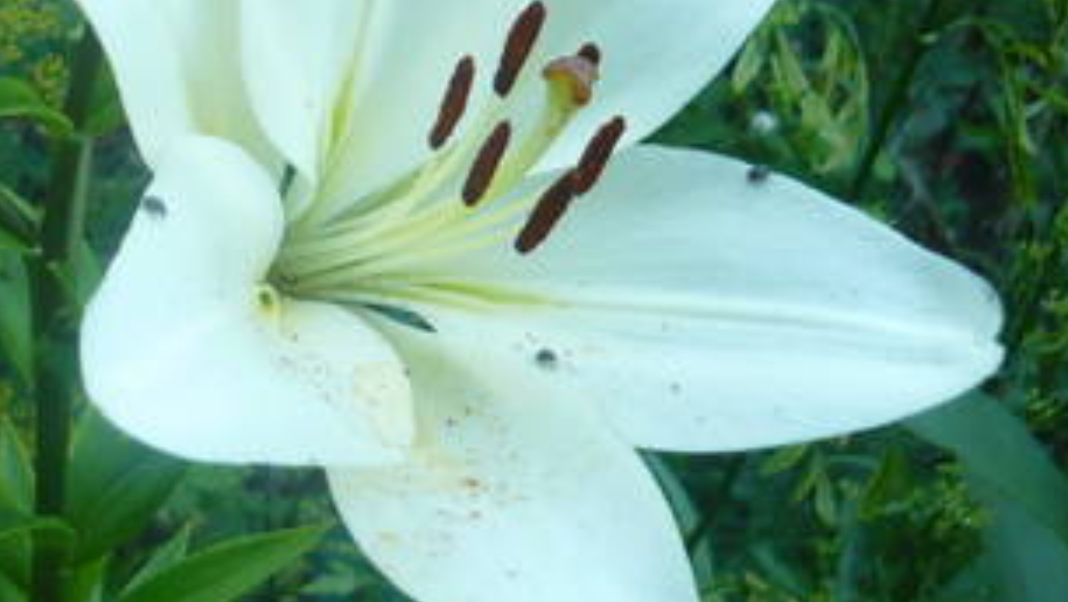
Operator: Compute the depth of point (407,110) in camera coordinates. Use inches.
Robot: 20in.
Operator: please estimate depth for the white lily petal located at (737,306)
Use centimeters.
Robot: 49cm.
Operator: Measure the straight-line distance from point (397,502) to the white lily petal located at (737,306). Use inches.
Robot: 3in.
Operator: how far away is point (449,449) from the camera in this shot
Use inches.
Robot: 19in.
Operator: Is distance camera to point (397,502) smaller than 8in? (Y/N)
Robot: N.
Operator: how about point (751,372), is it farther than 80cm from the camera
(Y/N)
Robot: N.
